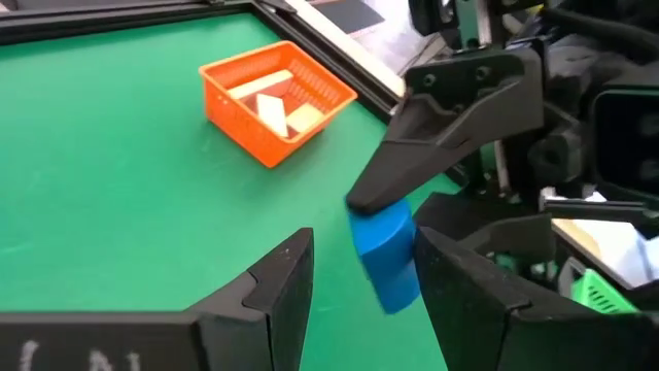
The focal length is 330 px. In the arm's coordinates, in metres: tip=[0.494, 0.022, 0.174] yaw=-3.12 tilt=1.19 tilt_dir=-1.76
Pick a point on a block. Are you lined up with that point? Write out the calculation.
Block: at (386, 253)
Spot straight below the gripper: (363, 246)
Offset right in the image ~ 0.006 m
Offset up in the image ~ -0.003 m
Image right, in the arm's axes = (cos(yaw), sin(yaw)) = (cos(-3.12), sin(-3.12)) = (-1.000, -0.022)
Image up, in the arm's axes = (-sin(yaw), cos(yaw)) = (0.022, -1.000)
Move = offset right * image right + offset up * image up = 0.006 * (-1.000, -0.022) + (-0.003) * (0.022, -1.000) = (-0.006, 0.003) m
New position = tip + move = (0.494, 0.022) + (-0.006, 0.003) = (0.488, 0.025) m
Distance to move = sqrt((-0.006)**2 + 0.003**2) = 0.007 m
Lined up (within 0.02 m)? 0.007 < 0.02, so yes
